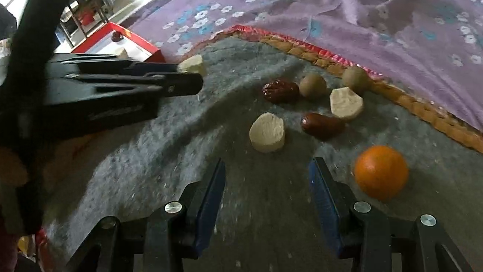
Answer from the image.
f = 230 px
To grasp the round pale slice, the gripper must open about 1.0 inches.
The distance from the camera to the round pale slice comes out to 6.4 inches.
